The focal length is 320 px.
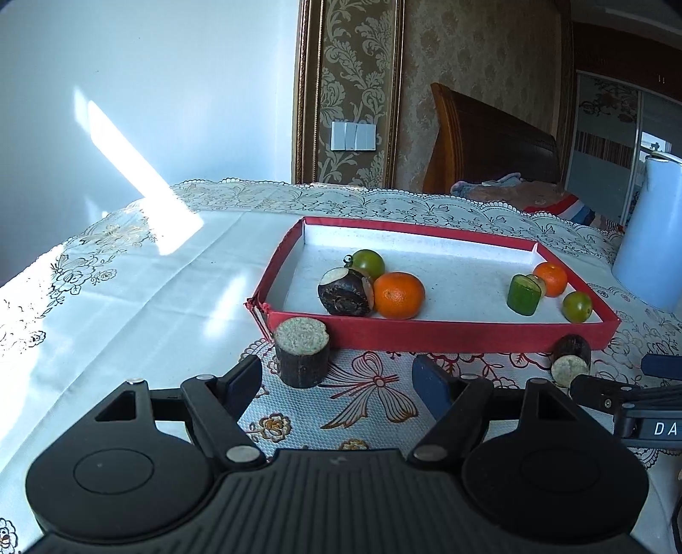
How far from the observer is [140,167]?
2.192 ft

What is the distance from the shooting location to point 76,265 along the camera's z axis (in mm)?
306

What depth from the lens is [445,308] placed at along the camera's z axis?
0.276m

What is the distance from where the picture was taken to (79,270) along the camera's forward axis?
0.293 metres

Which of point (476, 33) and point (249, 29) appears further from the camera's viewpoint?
point (476, 33)

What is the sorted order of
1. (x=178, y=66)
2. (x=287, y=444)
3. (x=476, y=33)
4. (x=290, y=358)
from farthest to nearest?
(x=476, y=33)
(x=178, y=66)
(x=290, y=358)
(x=287, y=444)

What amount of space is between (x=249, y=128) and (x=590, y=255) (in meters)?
0.853

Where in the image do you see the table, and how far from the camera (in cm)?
(128, 289), 26.8 cm

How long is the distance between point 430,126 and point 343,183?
1.709 feet

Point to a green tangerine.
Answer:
[369,263]

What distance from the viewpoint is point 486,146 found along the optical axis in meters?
1.269

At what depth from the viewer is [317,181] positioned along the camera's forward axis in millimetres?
916

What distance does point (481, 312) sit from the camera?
0.271 meters

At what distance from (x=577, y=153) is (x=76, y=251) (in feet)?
13.232

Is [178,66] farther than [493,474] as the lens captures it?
Yes

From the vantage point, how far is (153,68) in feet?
1.844

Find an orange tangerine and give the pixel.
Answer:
[399,295]

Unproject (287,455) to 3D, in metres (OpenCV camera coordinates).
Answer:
(-0.010, 0.035, 0.059)

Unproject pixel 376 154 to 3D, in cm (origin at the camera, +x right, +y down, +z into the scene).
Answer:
(13.4, -43.2, 100.5)

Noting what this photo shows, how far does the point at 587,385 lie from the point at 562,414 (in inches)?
4.49
